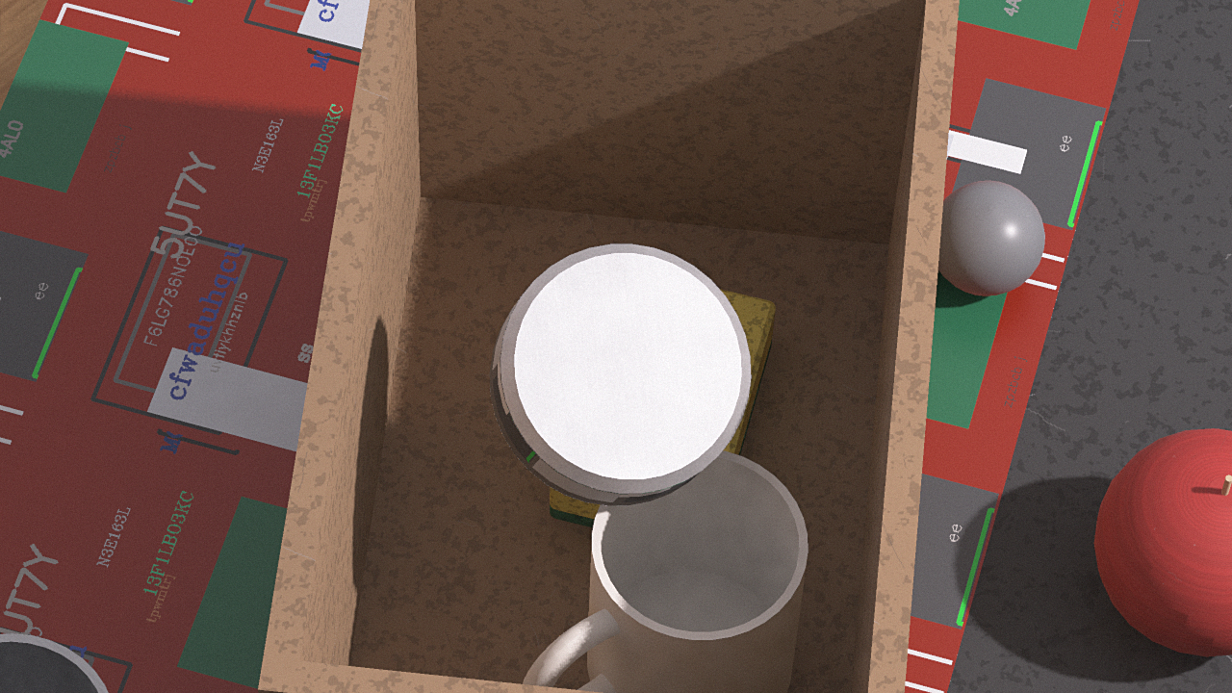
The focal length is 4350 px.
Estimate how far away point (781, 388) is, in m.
1.602
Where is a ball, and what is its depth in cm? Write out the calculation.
Position in the image: (989, 238)
Opposite edges: (988, 296), (997, 181)
Size in the image = √((997 - 988)² + (296 - 181)²) = 115 px
True size ≈ 4.3 cm
Distance from the camera = focal length · true size / size in the image = 4350 · 4.3 / 115 = 162.7 cm
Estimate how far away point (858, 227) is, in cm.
162.7
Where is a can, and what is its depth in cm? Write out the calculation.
Position in the image: (620, 374)
Opposite edges: (538, 478), (702, 273)
Size in the image = √((702 - 538)² + (478 - 273)²) = 263 px
True size ≈ 8.8 cm
Distance from the camera = focal length · true size / size in the image = 4350 · 8.8 / 263 = 145.6 cm
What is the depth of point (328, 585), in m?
1.430
